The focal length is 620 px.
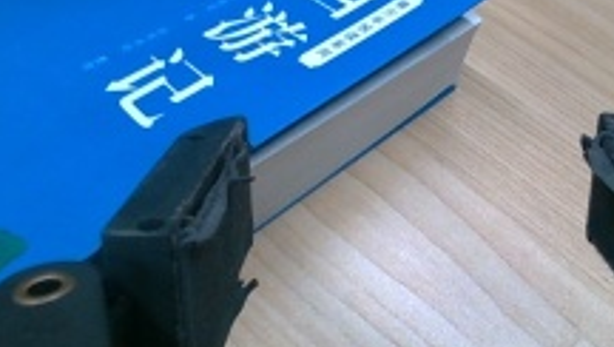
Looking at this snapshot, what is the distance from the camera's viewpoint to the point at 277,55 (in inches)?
6.89

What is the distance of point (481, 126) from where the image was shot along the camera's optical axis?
0.213 meters

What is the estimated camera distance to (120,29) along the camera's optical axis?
0.182 m

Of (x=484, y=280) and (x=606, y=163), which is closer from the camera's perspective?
(x=606, y=163)

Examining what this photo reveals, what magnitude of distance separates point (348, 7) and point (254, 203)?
67 mm

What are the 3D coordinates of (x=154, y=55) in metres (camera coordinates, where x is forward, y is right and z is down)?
(0.176, -0.042, -0.033)

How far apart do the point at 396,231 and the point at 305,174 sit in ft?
0.107

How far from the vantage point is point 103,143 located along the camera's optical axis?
15.7 centimetres

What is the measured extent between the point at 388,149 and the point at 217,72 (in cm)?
6.4

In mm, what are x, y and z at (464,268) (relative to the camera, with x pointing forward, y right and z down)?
(181, 47, 28)

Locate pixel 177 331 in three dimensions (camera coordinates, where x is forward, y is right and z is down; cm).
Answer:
(7.3, -1.4, 1.8)

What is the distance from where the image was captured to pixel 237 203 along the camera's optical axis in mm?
95

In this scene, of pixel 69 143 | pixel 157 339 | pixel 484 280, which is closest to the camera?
pixel 157 339

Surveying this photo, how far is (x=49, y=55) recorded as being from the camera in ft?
0.578

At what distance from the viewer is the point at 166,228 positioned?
71mm

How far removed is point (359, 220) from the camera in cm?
18.9

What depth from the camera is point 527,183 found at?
0.199 metres

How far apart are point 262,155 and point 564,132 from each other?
116mm

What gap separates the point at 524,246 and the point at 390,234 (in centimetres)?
4.1

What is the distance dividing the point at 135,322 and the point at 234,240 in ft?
0.070

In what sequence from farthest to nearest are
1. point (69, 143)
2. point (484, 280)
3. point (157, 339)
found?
point (484, 280), point (69, 143), point (157, 339)

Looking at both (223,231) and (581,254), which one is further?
(581,254)
